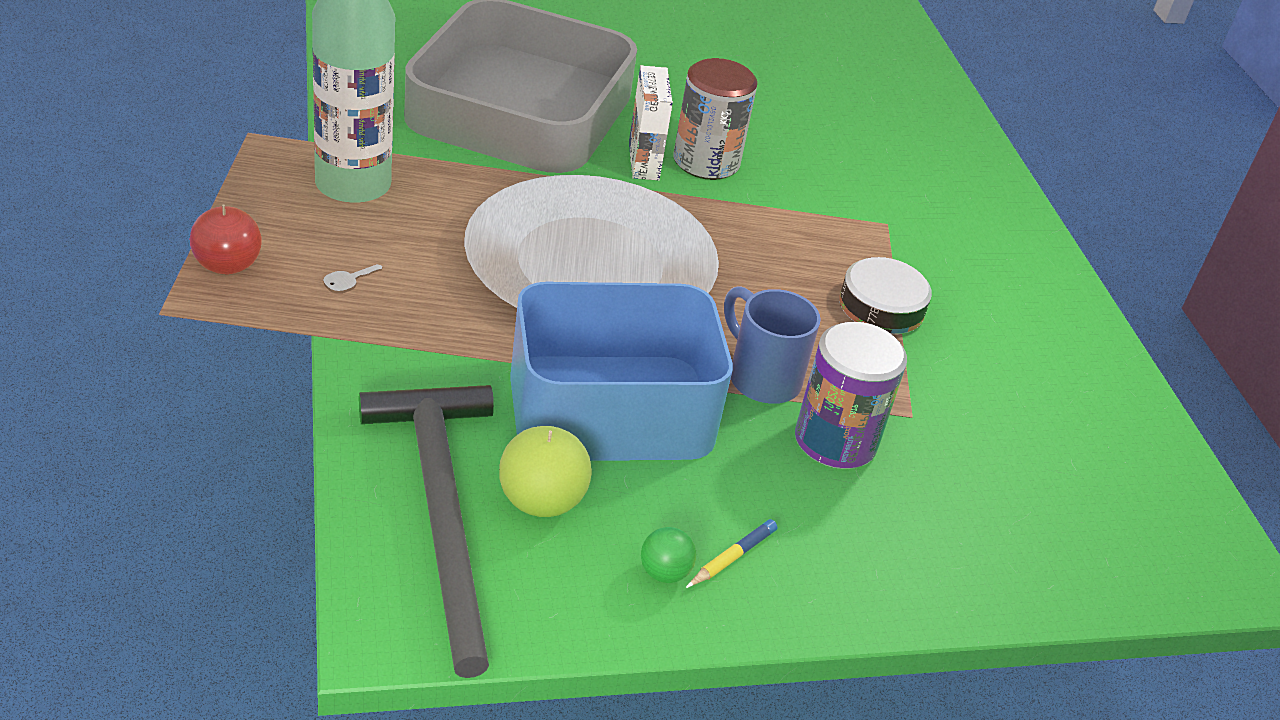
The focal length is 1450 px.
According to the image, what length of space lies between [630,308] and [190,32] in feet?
6.045

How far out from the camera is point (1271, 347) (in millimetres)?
2302

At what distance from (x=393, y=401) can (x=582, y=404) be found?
0.161 metres

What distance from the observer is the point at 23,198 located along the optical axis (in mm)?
2347

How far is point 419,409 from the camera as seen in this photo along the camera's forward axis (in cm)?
120.2

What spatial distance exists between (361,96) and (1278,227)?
156.2 cm

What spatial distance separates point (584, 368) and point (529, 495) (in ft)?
0.668

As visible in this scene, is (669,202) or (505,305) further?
(669,202)

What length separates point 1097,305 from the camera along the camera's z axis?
148.0cm

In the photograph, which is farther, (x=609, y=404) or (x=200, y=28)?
(x=200, y=28)

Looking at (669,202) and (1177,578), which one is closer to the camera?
(1177,578)

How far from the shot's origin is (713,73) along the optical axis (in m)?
1.511

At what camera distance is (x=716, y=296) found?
4.613ft

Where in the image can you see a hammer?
(442, 502)

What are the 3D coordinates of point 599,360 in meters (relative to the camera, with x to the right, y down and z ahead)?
(-0.037, 0.000, 1.308)

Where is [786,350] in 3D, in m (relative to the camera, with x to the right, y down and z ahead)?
(0.127, -0.008, 1.258)

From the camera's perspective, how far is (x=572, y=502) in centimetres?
113.5

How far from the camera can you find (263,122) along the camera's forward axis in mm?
2601

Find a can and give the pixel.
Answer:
(850,394)
